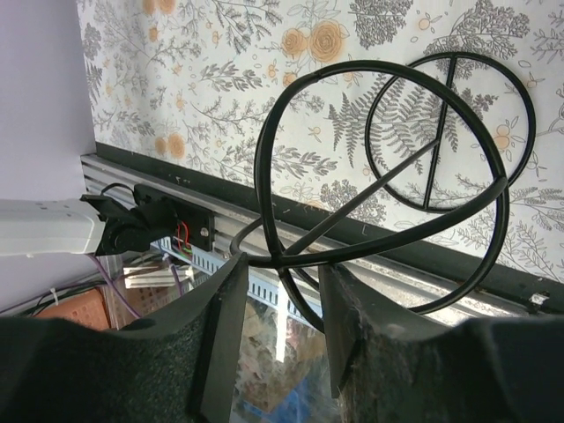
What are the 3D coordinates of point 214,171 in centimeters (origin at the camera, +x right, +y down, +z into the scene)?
(-10.4, -6.5, 50.8)

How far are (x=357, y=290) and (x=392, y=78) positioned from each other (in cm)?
28.3

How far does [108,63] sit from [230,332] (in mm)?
638

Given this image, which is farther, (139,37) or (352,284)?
(139,37)

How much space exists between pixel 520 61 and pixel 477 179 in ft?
0.324

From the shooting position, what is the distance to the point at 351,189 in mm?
387

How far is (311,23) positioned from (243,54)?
99 mm

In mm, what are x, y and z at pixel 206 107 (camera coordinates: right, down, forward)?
(-110, -152, 481)

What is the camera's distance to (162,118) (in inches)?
21.43

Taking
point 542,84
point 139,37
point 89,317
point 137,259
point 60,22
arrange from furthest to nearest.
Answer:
point 89,317 > point 137,259 > point 60,22 > point 139,37 > point 542,84

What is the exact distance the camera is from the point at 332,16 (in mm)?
345

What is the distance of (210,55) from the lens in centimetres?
45.2

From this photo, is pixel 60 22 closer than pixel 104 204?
No

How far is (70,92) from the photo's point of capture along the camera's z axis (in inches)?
26.98

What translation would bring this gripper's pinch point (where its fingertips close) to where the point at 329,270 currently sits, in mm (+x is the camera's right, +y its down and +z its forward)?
(17, 1, -25)

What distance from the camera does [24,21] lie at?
1.958ft

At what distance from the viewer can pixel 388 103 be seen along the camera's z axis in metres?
0.337

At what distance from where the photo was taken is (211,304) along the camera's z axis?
0.295ft

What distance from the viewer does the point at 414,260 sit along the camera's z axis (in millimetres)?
374

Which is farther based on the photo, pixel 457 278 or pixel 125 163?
pixel 125 163

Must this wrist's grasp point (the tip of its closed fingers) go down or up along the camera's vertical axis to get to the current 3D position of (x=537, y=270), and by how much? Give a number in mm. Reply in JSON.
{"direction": "down", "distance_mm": 30}

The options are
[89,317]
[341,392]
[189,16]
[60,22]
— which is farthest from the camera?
[89,317]

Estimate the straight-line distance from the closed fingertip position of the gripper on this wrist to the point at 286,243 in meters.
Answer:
0.312

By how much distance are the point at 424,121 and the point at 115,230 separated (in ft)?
1.329

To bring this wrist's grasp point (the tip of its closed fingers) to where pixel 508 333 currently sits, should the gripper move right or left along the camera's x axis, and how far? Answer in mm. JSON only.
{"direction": "right", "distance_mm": 23}

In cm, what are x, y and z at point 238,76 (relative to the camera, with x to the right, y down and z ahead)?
(-5.9, -17.6, 43.4)

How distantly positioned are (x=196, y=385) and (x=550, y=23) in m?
0.334
